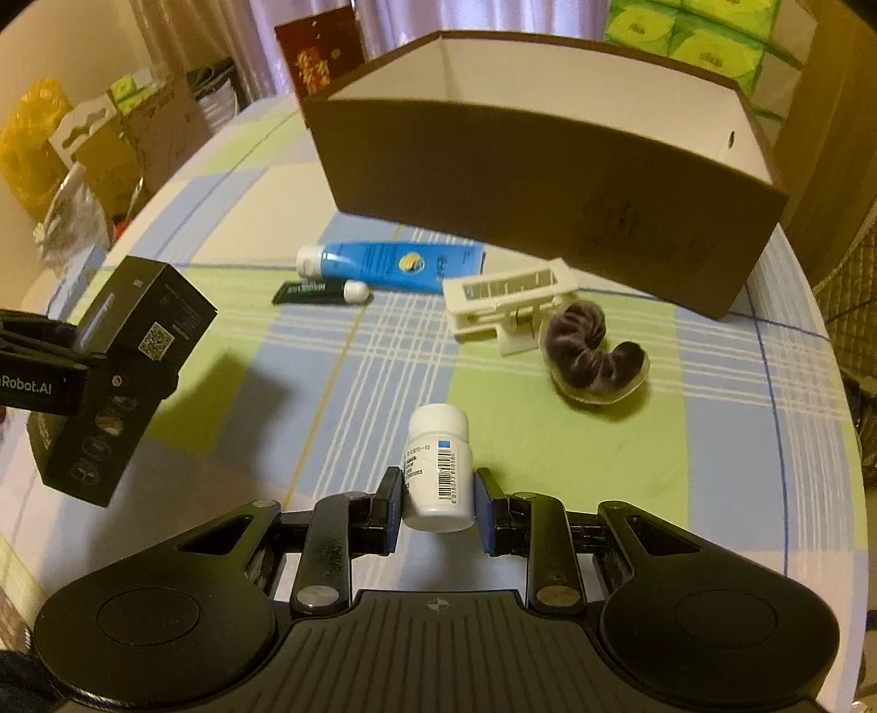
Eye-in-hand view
Prompt: Set the gripper width for the small white pill bottle seen at (437, 503): how wide is it, in m?
Response: Close to 0.023 m.

Prompt: How long is the small white pill bottle seen at (437, 503) in reality, in m?
Response: I'd guess 0.045 m.

Prompt: How far apart are the blue tube seen at (397, 266) and the dark velvet scrunchie seen at (574, 330) in real space, point to point, in m?
Response: Looks like 0.142 m.

Prompt: What's the range from the camera to the blue tube seen at (397, 266), in m?
Response: 0.293 m.

Prompt: From the big brown cardboard box seen at (625, 164), how far is the small white pill bottle seen at (437, 503), in m?
Response: Close to 0.205 m.

